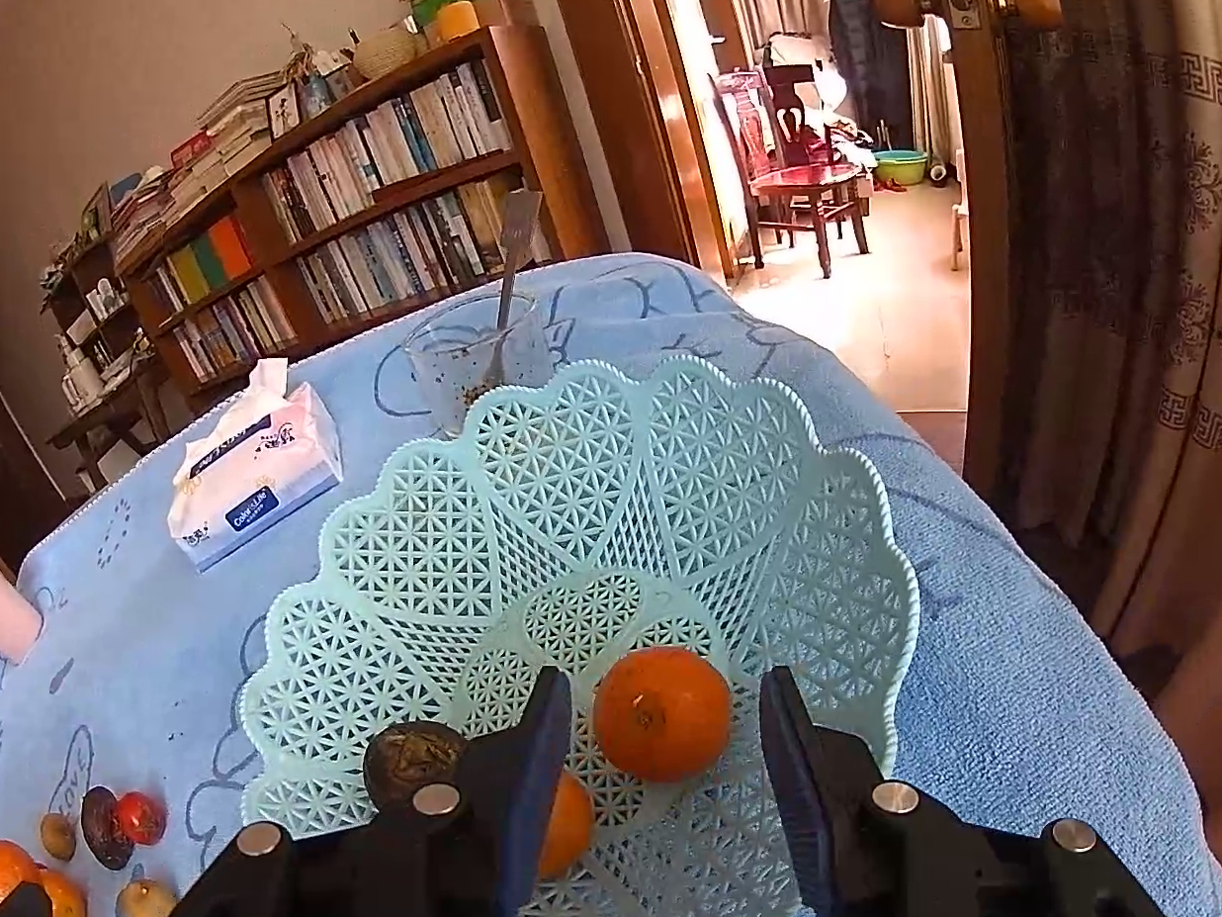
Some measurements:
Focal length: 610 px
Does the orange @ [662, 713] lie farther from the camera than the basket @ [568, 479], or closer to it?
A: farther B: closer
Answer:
B
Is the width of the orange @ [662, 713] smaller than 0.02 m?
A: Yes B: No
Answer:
B
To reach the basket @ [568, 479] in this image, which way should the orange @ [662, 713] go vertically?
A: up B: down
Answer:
A
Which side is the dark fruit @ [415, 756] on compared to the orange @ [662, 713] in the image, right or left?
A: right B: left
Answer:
B
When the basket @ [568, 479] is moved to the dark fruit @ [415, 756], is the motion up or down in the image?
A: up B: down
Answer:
B
